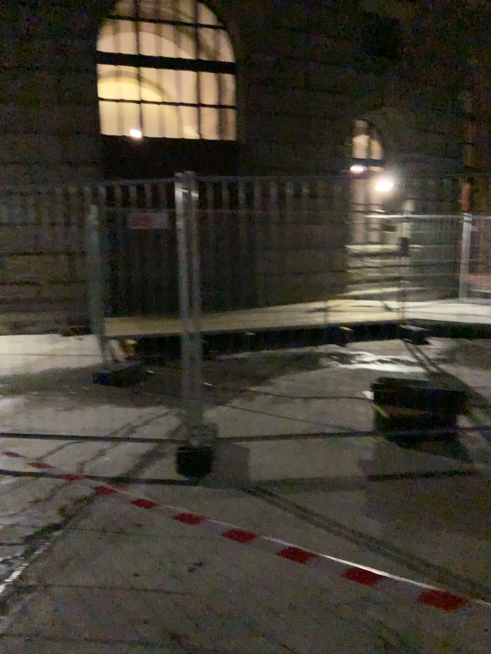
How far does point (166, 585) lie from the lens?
2354 millimetres

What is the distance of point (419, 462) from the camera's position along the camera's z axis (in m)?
3.57

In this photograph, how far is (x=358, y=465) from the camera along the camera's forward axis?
3.58m

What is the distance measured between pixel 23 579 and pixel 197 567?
0.77 metres

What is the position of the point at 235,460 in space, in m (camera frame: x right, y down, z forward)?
(-0.06, 0.97, 3.76)

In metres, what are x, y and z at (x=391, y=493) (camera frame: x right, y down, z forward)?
(0.85, 1.01, 3.17)

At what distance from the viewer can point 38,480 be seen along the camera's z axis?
3471mm

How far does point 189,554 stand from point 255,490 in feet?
2.53

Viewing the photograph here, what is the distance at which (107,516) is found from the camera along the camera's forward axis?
298 centimetres

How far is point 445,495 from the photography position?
10.2 ft

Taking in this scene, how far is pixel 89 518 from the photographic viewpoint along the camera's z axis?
2.96 m

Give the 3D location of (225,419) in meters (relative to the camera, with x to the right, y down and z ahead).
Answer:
(-0.16, 0.83, 4.53)

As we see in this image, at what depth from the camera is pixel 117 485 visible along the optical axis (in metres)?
3.35

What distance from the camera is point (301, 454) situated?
377 cm
